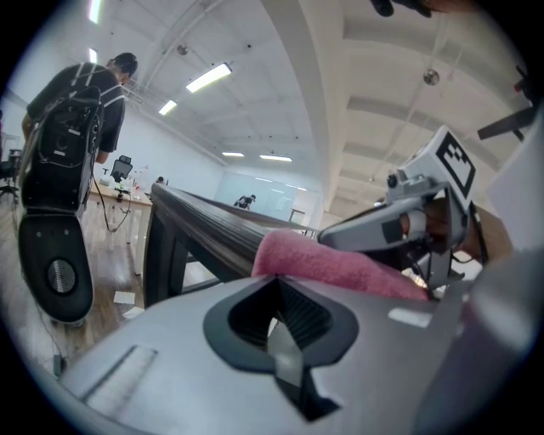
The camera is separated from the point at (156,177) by 3.6 m.
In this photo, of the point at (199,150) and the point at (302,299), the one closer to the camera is the point at (302,299).
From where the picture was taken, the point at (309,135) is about 3.5 m away.
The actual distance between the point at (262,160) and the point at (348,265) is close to 5.9 m.
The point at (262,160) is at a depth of 5.5 m.
